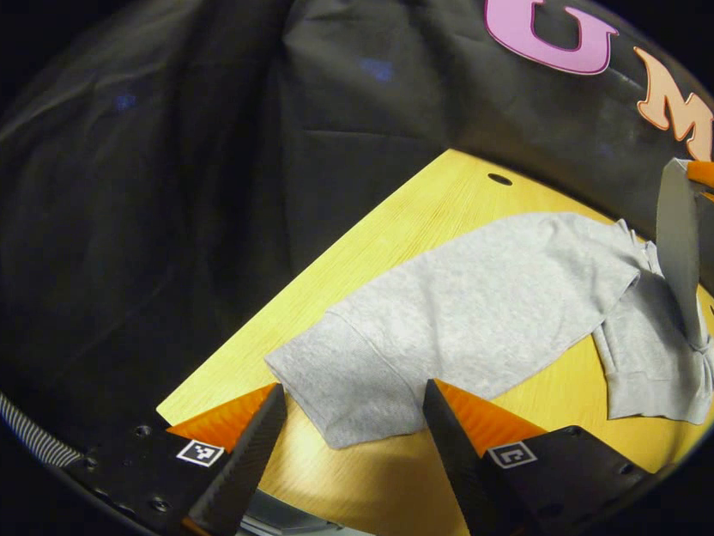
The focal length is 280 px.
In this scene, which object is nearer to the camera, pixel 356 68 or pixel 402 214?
pixel 402 214

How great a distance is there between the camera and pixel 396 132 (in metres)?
0.544

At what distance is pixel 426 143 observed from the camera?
0.557m

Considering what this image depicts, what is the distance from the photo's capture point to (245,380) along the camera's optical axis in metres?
0.153

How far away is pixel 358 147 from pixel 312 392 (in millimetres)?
584

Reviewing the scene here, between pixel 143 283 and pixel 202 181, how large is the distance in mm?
224

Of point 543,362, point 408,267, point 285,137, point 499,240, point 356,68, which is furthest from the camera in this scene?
point 285,137

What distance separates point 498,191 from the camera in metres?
0.411

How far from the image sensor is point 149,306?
37.2 cm

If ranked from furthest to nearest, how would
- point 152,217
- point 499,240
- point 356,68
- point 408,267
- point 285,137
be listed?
point 285,137, point 356,68, point 152,217, point 499,240, point 408,267

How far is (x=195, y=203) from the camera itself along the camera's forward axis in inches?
16.32

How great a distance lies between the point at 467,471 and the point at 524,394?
11.8cm

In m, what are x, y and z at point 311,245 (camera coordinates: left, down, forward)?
(0.126, -0.073, 0.759)

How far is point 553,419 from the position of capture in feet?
0.425

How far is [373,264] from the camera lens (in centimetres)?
25.1

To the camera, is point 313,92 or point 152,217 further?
point 313,92

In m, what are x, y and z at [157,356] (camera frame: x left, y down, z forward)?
(0.386, 0.190, 0.403)

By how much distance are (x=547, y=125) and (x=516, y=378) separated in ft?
1.905

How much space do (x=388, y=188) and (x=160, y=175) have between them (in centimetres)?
49.3

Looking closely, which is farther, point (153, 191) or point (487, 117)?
point (487, 117)

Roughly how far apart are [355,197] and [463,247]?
44.3 centimetres

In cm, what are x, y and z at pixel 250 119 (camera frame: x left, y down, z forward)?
(21.6, -34.2, 45.3)

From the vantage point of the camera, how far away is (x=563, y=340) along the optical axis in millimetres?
180
